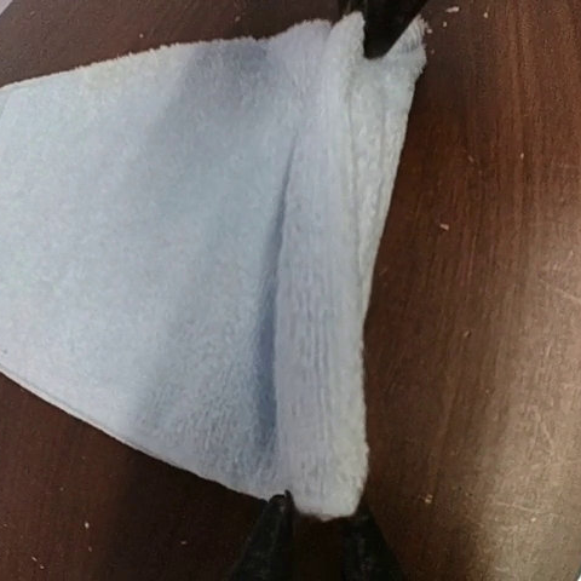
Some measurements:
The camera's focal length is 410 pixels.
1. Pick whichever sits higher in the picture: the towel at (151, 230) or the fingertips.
the towel at (151, 230)
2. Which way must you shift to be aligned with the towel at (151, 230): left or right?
left
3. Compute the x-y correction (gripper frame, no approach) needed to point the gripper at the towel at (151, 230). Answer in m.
left by 0.064 m and up by 0.051 m
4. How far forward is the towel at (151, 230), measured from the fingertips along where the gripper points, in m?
around 0.082 m
